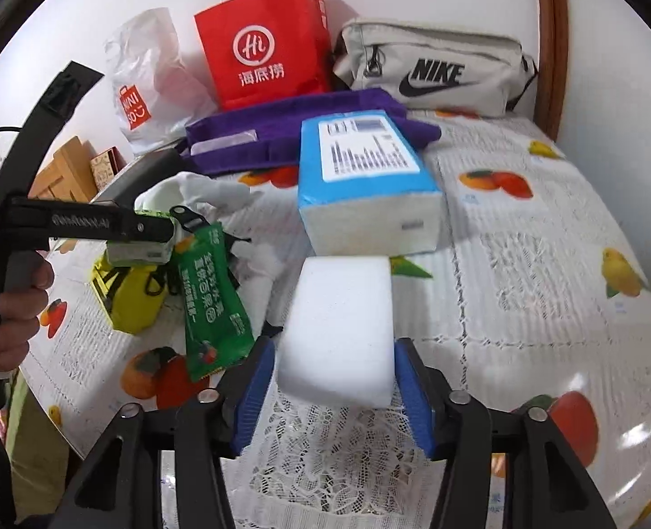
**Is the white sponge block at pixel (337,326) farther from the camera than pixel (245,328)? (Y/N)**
N

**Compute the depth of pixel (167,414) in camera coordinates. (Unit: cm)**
6.7 centimetres

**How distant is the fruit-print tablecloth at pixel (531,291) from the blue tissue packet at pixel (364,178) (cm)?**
13.8 centimetres

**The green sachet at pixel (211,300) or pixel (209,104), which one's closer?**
the green sachet at pixel (211,300)

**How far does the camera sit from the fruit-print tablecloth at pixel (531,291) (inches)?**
6.0 inches

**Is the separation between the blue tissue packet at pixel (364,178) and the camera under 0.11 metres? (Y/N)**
N

